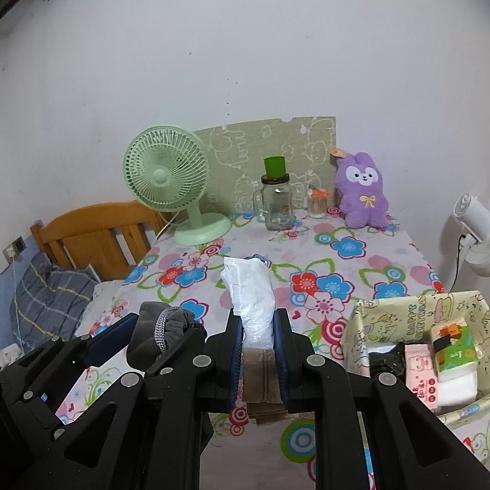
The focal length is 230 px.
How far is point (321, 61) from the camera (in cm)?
45.4
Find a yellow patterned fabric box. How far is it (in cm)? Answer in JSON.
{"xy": [403, 318], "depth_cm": 23.8}
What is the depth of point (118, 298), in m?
0.46
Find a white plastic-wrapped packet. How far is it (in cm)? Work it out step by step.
Position in the image: (247, 280)
Opposite edges: (232, 305), (274, 297)
Apparent size = √((274 - 232)² + (305 - 297)²) = 43 px
Real size ≈ 2.2 cm
Depth = focal length · real size / apparent size = 230 · 2.2 / 43 = 11.8 cm
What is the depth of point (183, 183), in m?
0.48
